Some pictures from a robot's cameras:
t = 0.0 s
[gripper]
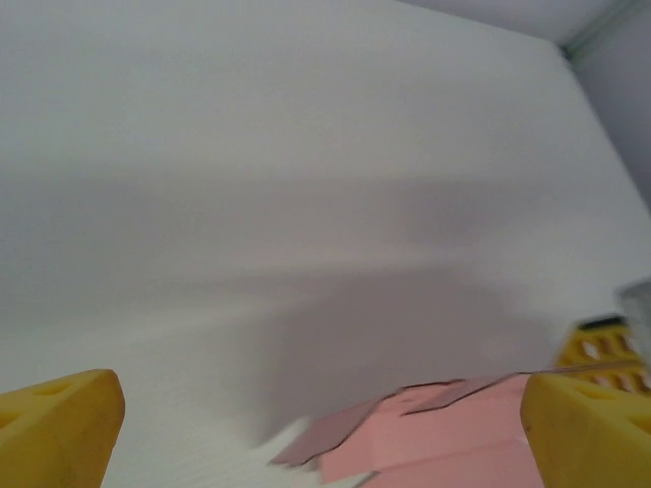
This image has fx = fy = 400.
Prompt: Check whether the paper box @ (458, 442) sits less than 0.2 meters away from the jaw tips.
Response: No.

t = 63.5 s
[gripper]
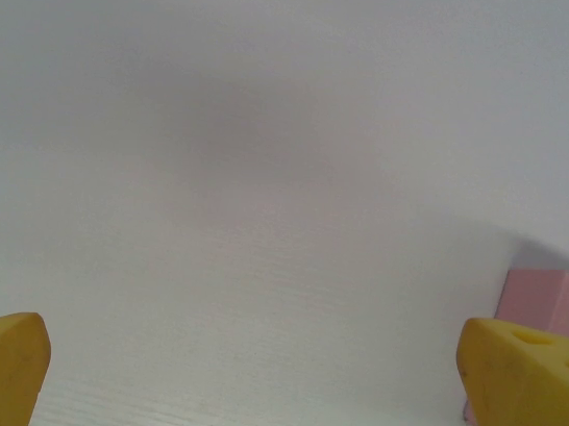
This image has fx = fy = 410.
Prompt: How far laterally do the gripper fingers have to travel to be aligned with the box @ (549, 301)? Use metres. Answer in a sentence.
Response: The side-to-side move that centers the gripper on the box @ (549, 301) is 0.169 meters to the right.

